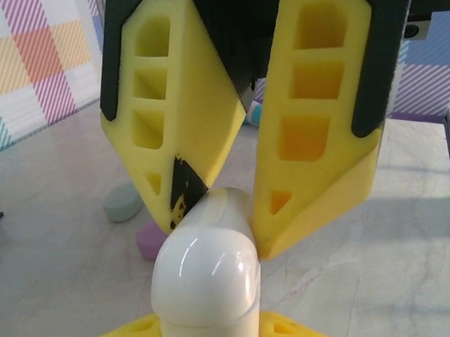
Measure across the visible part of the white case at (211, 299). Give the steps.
Real span ≈ 2.1 cm
Edge pixels: (151, 299), (260, 299)
Span in the image = 260 - 151 = 109 px
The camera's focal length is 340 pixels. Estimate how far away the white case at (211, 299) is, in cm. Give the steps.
Depth = focal length × real span / span in the image = 340 × 2.1 / 109 = 6.6 cm
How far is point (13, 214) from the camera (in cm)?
44.0
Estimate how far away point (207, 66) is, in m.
0.097
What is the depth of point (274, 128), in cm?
7.4
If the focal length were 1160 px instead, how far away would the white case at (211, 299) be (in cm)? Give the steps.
Depth = focal length × real span / span in the image = 1160 × 2.1 / 109 = 22.3 cm
